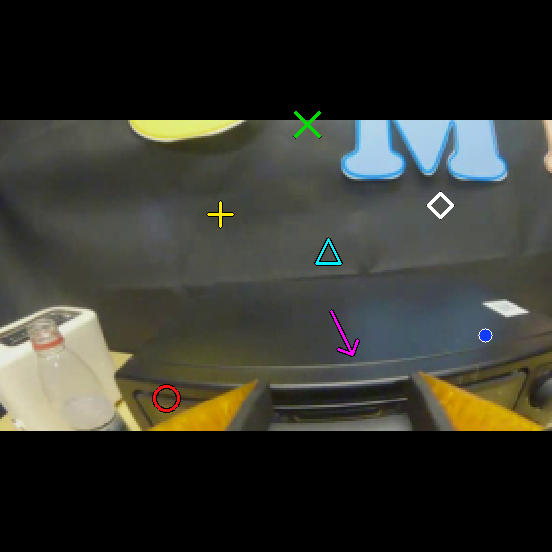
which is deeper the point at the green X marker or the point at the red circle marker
The point at the green X marker lies farther out.
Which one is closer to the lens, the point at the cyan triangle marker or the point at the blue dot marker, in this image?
The point at the blue dot marker, I think.
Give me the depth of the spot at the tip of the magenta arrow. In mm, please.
Roughly 175 millimetres.
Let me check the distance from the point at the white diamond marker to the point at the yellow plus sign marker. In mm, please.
I'd say 383 millimetres.
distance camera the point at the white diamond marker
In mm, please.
453 millimetres or so.
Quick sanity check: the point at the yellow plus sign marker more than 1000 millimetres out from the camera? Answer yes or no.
No
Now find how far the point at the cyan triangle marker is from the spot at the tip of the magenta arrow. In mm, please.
It's about 330 millimetres.
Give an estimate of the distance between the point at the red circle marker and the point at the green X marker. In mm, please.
Around 477 millimetres.
